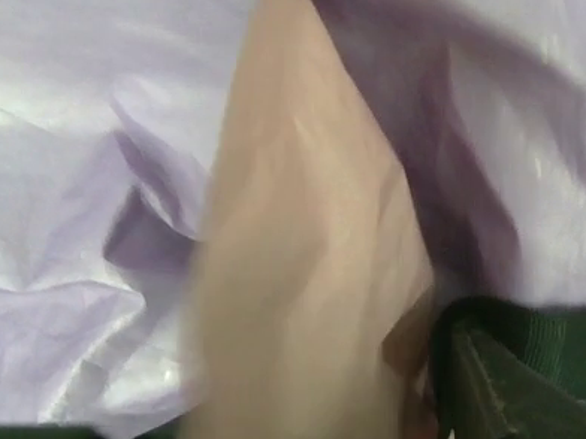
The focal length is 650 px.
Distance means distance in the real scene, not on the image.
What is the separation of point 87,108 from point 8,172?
2.4cm

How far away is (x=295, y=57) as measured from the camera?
0.113m

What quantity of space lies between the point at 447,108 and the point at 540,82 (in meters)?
0.018

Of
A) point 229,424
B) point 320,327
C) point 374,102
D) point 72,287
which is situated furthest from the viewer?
point 72,287

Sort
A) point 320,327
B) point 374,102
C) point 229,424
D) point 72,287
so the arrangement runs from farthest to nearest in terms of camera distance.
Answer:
1. point 72,287
2. point 374,102
3. point 320,327
4. point 229,424

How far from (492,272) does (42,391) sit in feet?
0.372

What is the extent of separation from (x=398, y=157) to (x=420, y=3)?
1.23 inches

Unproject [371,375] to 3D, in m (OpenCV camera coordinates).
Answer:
(0.014, 0.028, 0.115)

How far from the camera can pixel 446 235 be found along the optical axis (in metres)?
0.131

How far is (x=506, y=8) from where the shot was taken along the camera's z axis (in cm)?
10.9

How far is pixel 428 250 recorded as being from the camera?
0.136 metres

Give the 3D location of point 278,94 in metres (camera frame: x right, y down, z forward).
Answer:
(-0.002, -0.021, 0.111)

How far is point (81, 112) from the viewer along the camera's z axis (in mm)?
145

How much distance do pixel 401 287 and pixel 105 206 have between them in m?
0.070

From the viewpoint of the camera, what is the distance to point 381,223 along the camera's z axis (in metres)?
0.115

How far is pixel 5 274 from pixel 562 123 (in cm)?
12.6

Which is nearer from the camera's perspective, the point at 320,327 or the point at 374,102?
the point at 320,327

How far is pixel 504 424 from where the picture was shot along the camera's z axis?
75mm

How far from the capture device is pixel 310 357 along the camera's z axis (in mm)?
105

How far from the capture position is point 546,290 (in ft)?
0.385

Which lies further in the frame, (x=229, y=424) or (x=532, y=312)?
(x=532, y=312)

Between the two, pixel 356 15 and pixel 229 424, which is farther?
pixel 356 15

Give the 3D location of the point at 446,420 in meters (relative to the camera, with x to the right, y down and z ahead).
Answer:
(0.031, 0.041, 0.127)
